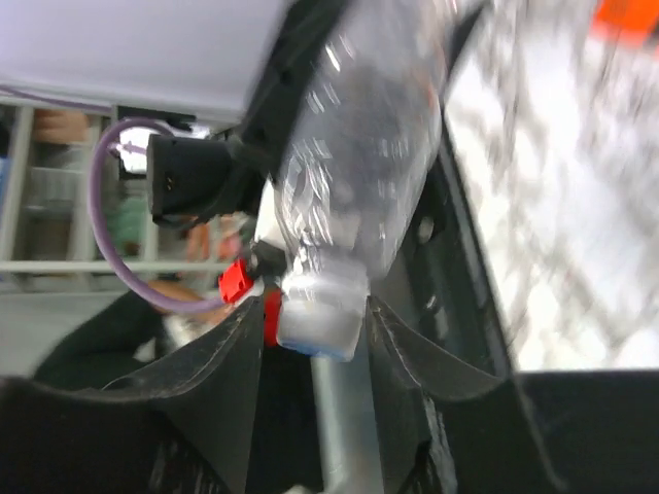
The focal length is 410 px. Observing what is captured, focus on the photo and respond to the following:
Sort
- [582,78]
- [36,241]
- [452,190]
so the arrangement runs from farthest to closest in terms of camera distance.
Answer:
[36,241] > [452,190] > [582,78]

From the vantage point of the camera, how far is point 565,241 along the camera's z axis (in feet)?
1.230

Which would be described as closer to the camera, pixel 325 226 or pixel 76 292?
pixel 325 226

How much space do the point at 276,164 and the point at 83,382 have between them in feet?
2.175

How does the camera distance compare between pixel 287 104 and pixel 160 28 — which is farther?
pixel 160 28

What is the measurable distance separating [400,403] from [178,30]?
2.368 ft

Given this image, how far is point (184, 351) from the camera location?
3.63 inches

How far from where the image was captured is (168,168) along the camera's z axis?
0.863 ft

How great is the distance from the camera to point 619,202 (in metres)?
0.332

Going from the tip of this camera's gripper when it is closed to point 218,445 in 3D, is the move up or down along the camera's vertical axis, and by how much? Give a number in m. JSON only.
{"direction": "down", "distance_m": 0.019}

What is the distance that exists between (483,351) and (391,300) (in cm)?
20.7

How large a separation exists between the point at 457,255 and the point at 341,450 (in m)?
0.484

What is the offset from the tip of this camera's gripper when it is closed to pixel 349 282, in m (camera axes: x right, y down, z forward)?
(0.012, -0.007, 0.001)

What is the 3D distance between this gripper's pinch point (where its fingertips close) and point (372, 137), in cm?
6.8

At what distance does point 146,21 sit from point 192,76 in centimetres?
12.3

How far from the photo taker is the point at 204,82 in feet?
2.420

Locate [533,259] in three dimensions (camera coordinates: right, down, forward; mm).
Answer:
(205, 11, 408)

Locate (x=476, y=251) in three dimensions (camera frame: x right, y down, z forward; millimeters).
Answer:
(173, 3, 485)

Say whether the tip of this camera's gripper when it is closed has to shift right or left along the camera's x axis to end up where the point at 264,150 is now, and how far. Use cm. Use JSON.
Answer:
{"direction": "left", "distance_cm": 2.8}

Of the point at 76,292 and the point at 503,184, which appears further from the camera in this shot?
the point at 76,292

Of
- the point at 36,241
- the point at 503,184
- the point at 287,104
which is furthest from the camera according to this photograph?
the point at 36,241

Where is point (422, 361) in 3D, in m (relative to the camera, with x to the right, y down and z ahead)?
(0.019, 0.023, 0.084)

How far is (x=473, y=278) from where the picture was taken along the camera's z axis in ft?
1.611

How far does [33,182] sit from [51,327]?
0.755m

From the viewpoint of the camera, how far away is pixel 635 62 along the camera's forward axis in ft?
1.056

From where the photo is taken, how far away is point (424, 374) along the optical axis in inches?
2.95

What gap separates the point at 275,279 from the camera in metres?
0.210
